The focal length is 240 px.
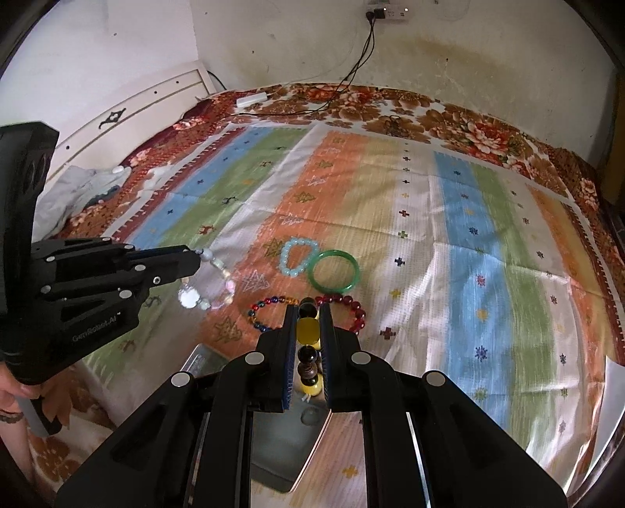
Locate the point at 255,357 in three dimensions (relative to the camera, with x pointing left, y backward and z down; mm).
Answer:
(19, -75, 35)

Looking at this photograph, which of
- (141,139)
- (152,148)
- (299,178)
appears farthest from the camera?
(141,139)

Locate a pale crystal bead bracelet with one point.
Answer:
[213, 283]

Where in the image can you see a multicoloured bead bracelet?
(270,309)

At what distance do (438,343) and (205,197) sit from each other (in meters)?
0.498

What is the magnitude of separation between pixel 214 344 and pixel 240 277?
0.346 feet

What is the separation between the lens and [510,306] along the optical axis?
0.269 metres

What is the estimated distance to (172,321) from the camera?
0.927 ft

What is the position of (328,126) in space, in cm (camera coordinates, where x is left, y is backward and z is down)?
(-5.4, -68.3, -41.3)

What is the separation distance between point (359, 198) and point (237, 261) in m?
0.249

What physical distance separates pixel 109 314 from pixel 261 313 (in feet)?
0.752

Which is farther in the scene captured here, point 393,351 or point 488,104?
point 488,104

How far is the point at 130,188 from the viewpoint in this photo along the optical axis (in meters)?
0.543

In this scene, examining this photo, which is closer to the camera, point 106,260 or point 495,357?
point 106,260

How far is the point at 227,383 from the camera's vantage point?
0.063m

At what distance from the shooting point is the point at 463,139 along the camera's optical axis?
2.066ft

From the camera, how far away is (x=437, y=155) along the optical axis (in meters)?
0.563

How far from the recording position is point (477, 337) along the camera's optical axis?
0.823 feet

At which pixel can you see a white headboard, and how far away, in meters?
[129,113], 0.655 meters

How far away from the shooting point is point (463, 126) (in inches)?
25.48
